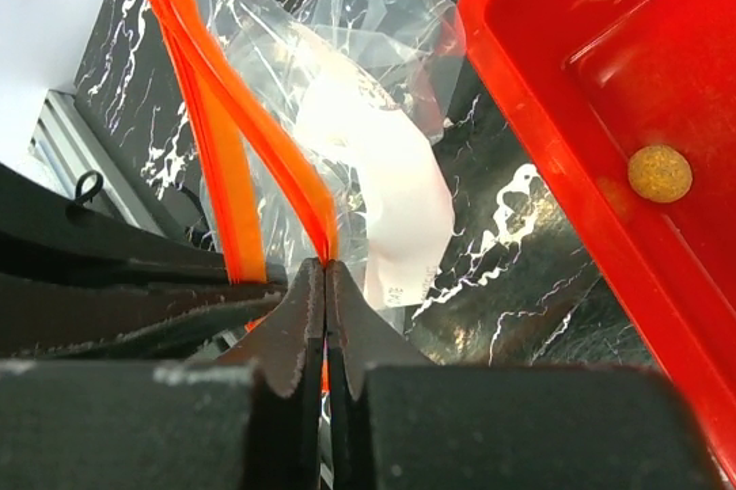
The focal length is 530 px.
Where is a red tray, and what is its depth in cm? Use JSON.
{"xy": [614, 23], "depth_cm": 24.2}
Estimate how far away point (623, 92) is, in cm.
23.8
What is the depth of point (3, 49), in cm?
61.3
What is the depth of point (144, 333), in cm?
15.5
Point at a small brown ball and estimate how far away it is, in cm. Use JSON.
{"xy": [659, 170], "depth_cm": 20.9}
